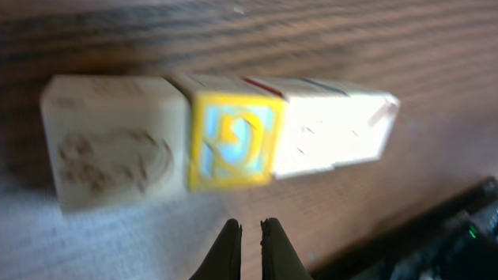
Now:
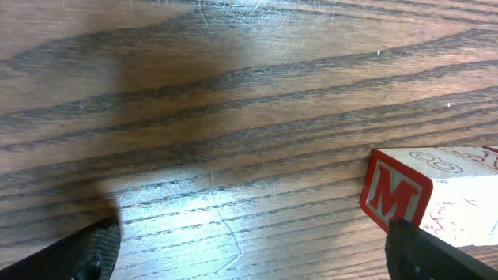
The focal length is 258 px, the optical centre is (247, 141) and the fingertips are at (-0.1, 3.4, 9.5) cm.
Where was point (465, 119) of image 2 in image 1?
[264, 31]
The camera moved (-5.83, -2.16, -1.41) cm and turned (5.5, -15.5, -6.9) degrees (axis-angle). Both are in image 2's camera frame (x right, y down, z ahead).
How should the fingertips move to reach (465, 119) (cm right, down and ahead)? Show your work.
In image 1: (264, 31)
Lens distortion: small
Without the rotation = (264, 31) rotated by (-5.5, 15.5, 6.9) degrees = (347, 61)
Disparity in x = 347 - 465 = -118 px
Pixels from centre = 347 - 247 = 100 px
Depth = (focal length · move right - pixels from centre · move ahead) / disparity = (258 · (-5.83) - 100 · (-1.41)) / (-118) = (-1504.14 - (-141)) / (-118) = -1363.14 / (-118) = 11.6 cm
Right of the camera ≈ 10.0 cm
Down from the camera ≈ -1.0 cm
Offset = (right, down, depth) - fingertips = (10.0, -1.0, 11.6) - (-0.1, 3.4, 9.5) = (10.1, -4.4, 2.1) cm
Is that point where the fingertips would close? no
